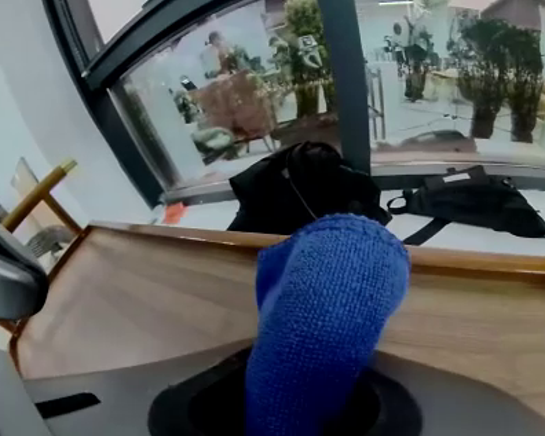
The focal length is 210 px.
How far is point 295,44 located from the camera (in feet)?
1.654

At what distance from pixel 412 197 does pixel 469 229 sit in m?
0.174

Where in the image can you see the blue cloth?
(325,301)

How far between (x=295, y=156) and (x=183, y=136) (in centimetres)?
84.0

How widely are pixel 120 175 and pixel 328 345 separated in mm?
1031

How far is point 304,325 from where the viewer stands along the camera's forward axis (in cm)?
5.8

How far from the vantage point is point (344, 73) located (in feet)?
1.323

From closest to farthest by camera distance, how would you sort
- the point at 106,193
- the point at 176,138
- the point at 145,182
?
the point at 106,193
the point at 145,182
the point at 176,138

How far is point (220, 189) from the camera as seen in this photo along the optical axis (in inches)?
32.51

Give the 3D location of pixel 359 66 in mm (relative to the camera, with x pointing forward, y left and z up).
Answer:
(382, -183, 336)

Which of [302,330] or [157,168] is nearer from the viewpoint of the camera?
[302,330]

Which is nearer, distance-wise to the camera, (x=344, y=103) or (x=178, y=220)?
(x=344, y=103)

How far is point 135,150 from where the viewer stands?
85.0cm

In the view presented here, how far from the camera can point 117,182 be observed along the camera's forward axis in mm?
791

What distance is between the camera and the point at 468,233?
15.02 inches

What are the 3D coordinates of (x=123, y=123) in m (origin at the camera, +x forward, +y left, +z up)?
(0.782, 0.653, 0.422)

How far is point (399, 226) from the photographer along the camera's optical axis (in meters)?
0.473

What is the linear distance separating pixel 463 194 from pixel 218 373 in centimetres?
60.8
